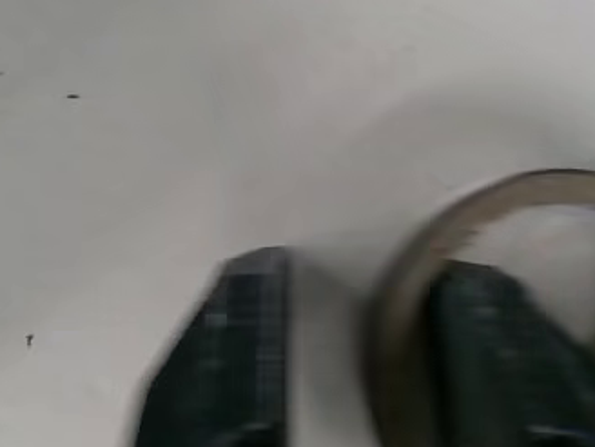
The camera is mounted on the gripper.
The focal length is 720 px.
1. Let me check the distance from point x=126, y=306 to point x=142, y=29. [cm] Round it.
Approx. 4cm.
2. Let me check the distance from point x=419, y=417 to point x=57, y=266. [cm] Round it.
Approx. 6cm.
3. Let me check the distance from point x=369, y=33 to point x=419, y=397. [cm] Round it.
Approx. 6cm.
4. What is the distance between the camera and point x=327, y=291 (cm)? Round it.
Approx. 10cm.
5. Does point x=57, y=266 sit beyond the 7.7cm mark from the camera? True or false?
True.
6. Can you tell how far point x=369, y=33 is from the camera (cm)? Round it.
Approx. 11cm.
